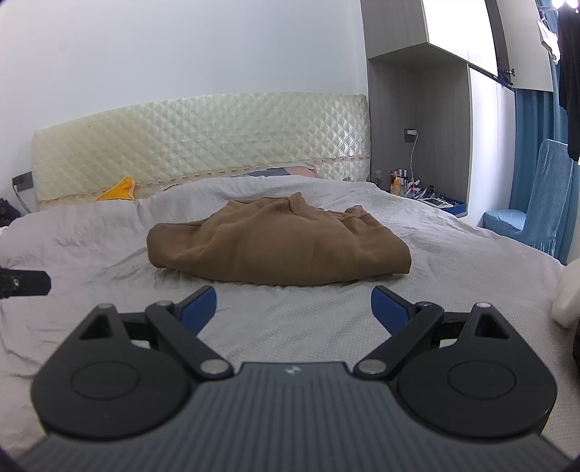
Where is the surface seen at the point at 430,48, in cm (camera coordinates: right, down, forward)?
(65.2, -86.2, 97.1)

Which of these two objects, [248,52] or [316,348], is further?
[248,52]

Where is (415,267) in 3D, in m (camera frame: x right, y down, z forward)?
(0.281, 0.094, 0.581)

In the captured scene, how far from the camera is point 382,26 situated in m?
1.12

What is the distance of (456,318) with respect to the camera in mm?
79

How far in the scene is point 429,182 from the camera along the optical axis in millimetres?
1576

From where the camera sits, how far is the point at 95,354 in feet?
0.16

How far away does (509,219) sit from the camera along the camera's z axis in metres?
1.35

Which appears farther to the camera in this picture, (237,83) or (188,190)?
(237,83)

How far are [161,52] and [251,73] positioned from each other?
0.48 meters

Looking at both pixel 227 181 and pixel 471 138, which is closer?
pixel 227 181

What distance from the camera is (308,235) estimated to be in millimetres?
561

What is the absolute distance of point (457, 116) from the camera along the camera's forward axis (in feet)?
4.07

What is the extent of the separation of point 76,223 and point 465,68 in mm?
1941

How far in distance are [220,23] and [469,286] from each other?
59.33 inches

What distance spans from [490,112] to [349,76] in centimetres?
92.1

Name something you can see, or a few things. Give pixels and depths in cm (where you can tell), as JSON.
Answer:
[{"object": "brown garment", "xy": [279, 247], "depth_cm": 53.4}, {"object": "cluttered bedside shelf", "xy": [424, 192], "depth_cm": 150.3}, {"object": "grey sheet", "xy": [453, 261], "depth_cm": 59.3}, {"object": "grey wall cabinet", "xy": [417, 120], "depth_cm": 154.1}, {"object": "quilted cream headboard", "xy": [203, 142], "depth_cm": 111.1}, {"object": "blue covered chair", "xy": [533, 214]}]

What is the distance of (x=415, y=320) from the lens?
7.7 centimetres
